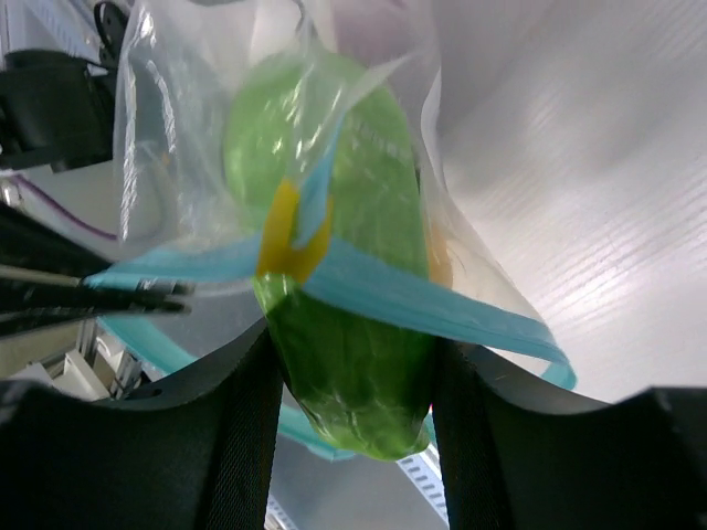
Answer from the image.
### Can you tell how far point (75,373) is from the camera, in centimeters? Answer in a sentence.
It's roughly 89.6 centimetres from the lens.

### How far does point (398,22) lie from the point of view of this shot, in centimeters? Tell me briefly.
About 25.5 centimetres.

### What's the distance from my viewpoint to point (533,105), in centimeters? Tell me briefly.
23.6 centimetres, roughly.

